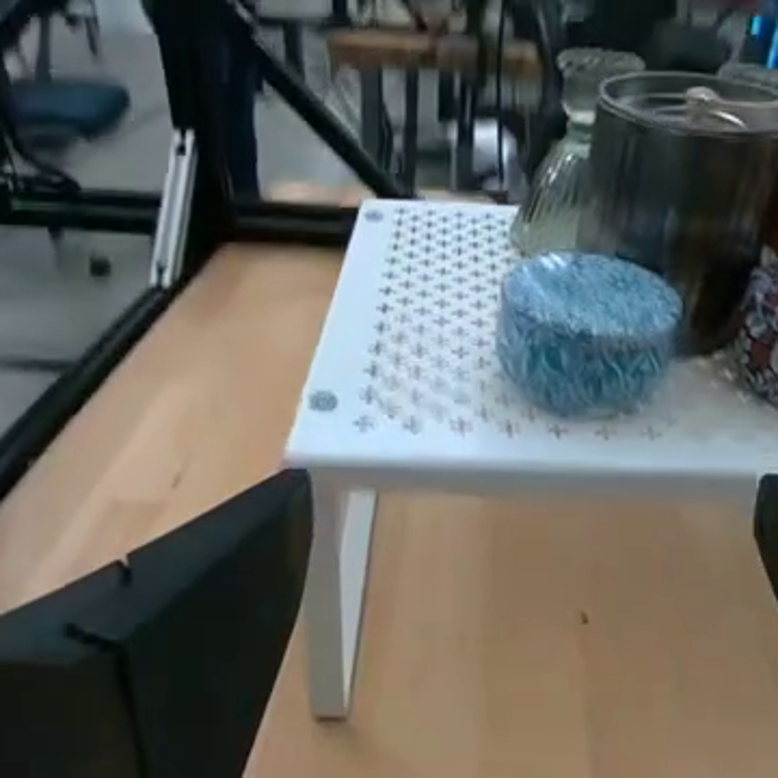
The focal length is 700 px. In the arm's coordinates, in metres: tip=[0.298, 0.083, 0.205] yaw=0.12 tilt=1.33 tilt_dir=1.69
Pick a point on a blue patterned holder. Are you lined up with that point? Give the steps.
Blue patterned holder: at (588, 310)
Spot straight below the gripper: below the image
Error right in the image: about 0.027 m
Error up in the image: about 0.123 m
Image right, in the arm's axes = (cos(yaw), sin(yaw)) = (cos(0.12), sin(0.12)) = (0.993, 0.120)
Image up, in the arm's axes = (-sin(yaw), cos(yaw)) = (-0.120, 0.993)
Move = error right * image right + error up * image up = 0.027 * (0.993, 0.120) + 0.123 * (-0.120, 0.993) = (0.012, 0.125) m
New position = tip + move = (0.298, 0.083) + (0.012, 0.125) = (0.310, 0.208) m
Length of the move = sqrt(0.012^2 + 0.125^2) = 0.126 m
Lined up (within 0.02 m)? 0.126 >= 0.02, so no
